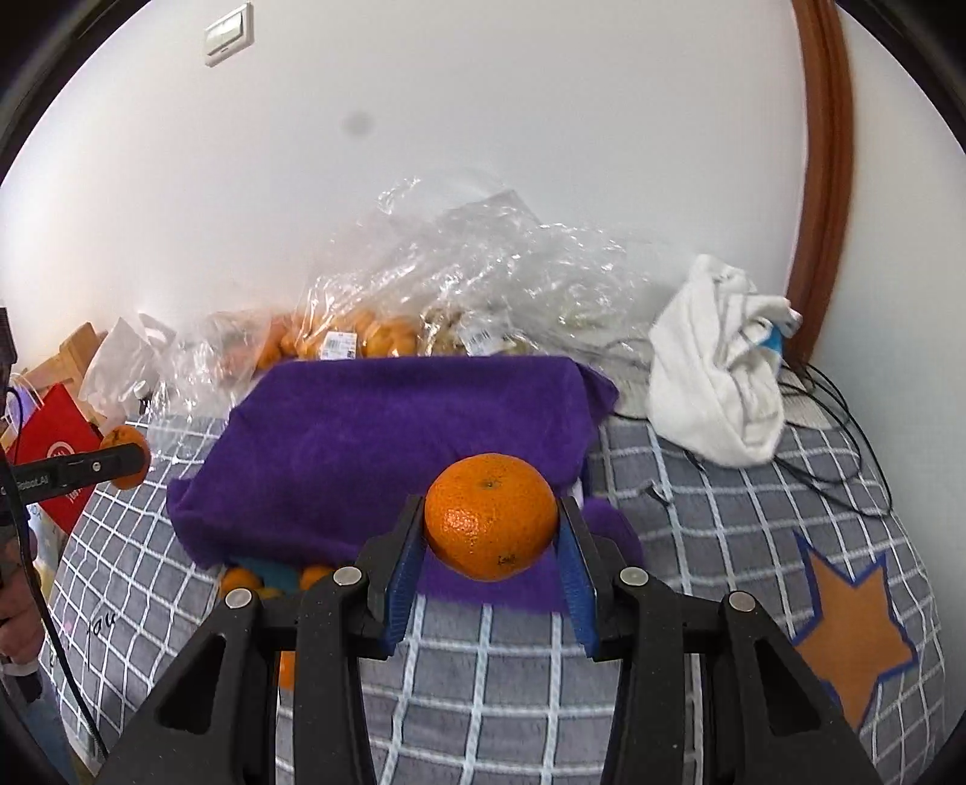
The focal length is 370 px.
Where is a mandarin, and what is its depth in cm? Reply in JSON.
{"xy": [490, 523], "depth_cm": 9.8}
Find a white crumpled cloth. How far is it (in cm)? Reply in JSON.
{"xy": [719, 375], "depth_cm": 24.9}
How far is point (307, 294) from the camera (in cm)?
43.2
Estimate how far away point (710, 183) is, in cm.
34.4
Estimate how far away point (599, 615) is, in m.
0.07
